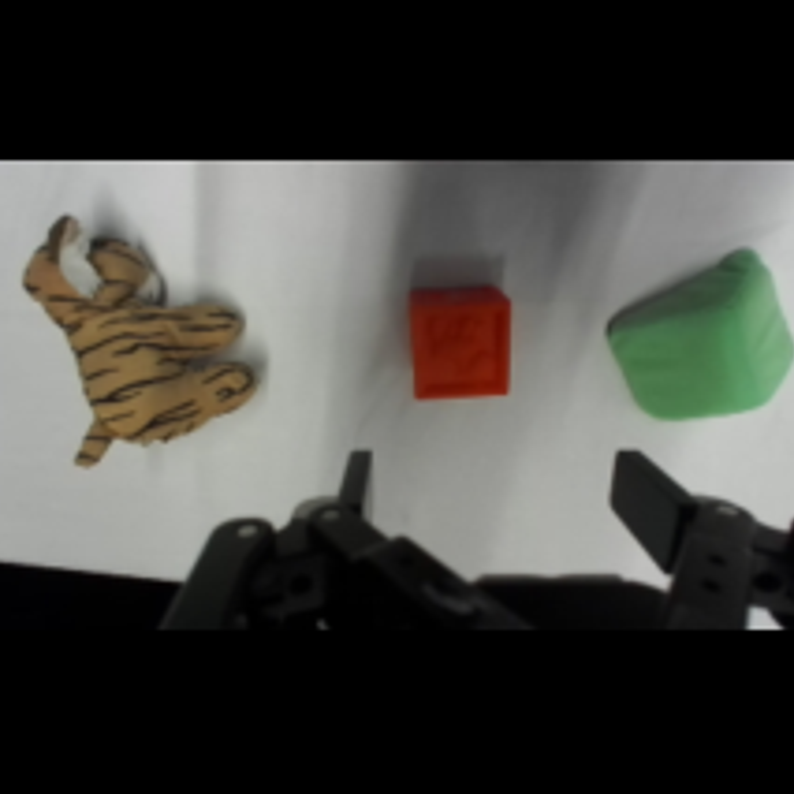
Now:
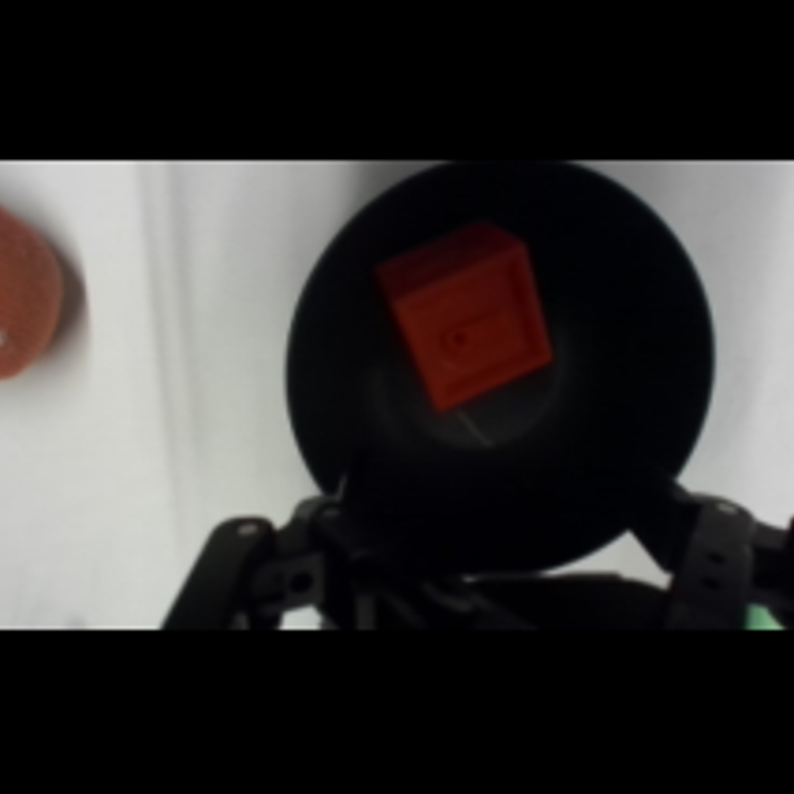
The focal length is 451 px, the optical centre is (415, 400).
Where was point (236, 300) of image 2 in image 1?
out of view
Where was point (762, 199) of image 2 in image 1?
out of view
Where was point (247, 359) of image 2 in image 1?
out of view
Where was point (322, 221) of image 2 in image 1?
out of view
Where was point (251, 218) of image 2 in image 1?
out of view
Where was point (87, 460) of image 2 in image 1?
out of view
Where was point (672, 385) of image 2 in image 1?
out of view
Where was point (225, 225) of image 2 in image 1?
out of view
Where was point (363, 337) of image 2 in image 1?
out of view
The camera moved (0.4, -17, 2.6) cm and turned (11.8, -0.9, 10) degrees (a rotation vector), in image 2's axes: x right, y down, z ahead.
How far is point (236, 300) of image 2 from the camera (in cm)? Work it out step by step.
Same point in image 1: out of view, so can't triangulate
Estimated depth: about 24.0 cm
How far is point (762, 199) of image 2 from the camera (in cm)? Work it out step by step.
Same point in image 1: out of view, so can't triangulate
Estimated depth: about 23.6 cm
